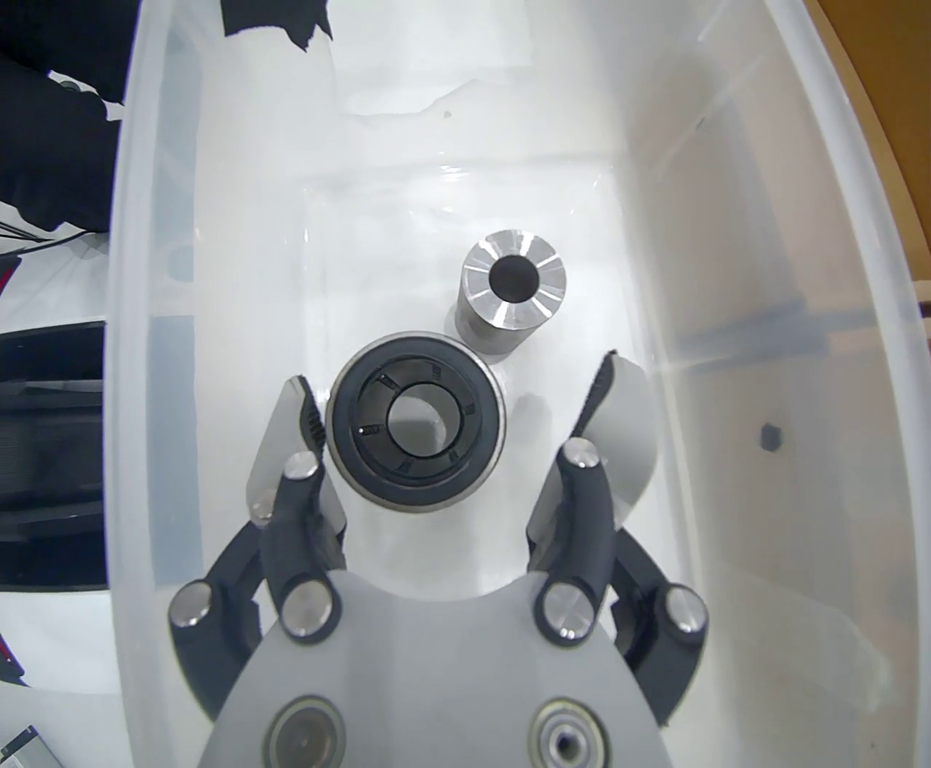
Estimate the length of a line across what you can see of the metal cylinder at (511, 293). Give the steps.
Real size ≈ 3.7 cm
Edge pixels: (460, 286), (562, 300)
Apparent size = √((562 - 460)² + (300 - 286)²) = 103 px
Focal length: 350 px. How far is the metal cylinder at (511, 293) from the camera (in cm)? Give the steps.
Distance from the camera = focal length × real size / apparent size = 350 × 3.7 / 103 = 12.6 cm
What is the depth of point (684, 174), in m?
0.14
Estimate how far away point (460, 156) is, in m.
0.18
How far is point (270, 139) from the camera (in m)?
0.15
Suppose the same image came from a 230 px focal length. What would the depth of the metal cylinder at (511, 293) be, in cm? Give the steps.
Distance from the camera = focal length × real size / apparent size = 230 × 3.7 / 103 = 8.3 cm
